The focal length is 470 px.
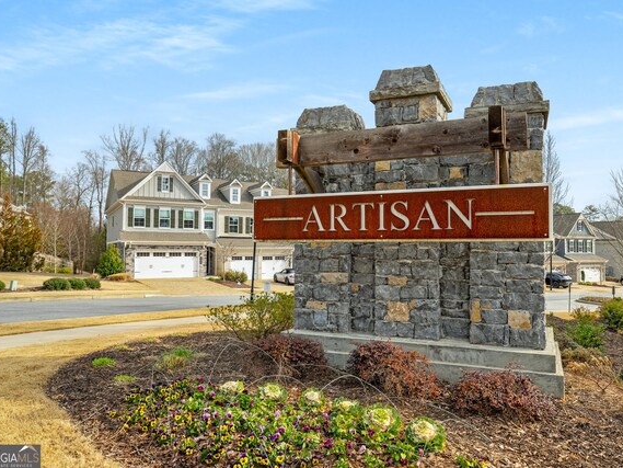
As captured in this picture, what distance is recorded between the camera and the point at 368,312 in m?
7.00

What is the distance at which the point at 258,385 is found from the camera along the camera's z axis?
594cm

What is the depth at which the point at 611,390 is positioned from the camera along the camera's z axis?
6.45 meters

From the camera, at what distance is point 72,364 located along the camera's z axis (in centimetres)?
770

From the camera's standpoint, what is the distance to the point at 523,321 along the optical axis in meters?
6.11

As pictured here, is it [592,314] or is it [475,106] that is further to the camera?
[592,314]

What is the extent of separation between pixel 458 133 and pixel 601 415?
3.76 metres

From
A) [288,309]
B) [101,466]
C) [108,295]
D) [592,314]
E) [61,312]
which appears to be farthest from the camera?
[108,295]

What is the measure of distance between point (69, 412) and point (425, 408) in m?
4.09

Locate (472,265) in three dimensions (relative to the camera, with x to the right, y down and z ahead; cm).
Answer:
(220, 43, 634)

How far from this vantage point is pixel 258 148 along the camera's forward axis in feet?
186

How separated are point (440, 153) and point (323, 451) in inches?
154

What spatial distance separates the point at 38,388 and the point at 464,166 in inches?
261

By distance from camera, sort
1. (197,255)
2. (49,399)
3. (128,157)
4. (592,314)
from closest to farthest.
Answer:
1. (49,399)
2. (592,314)
3. (197,255)
4. (128,157)

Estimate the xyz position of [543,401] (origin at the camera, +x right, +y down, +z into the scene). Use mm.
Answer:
(2594, 1870, 5156)

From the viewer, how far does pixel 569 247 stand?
151 feet

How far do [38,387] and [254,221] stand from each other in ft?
12.2

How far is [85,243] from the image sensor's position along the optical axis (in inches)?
1593

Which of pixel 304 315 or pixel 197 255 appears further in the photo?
pixel 197 255

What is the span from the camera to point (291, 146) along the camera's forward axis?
6757 millimetres

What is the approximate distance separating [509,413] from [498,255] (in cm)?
210

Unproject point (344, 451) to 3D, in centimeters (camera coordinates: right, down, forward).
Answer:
(28, 183, 394)

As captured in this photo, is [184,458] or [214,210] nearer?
[184,458]
